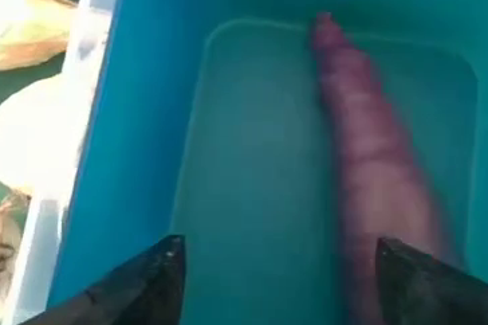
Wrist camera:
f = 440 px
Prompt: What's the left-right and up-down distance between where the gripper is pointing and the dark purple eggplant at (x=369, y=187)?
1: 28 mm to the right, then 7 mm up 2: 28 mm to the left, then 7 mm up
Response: 1

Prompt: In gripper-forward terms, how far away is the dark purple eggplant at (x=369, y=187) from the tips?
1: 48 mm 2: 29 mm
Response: 2

